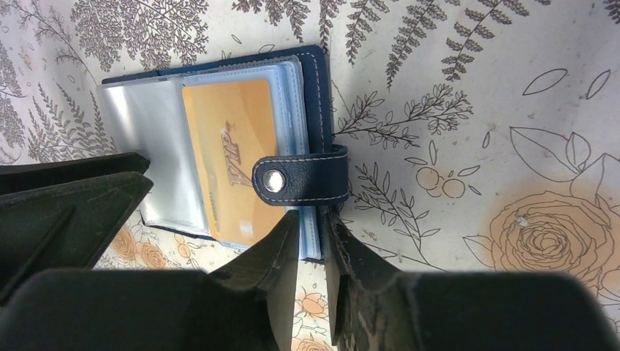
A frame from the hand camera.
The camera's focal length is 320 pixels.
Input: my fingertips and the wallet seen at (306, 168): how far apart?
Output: My estimate: 3.2cm.
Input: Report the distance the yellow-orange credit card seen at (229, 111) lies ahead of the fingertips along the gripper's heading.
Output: 4.0cm forward.
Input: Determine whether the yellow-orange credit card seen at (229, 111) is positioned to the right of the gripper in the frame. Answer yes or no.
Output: No.
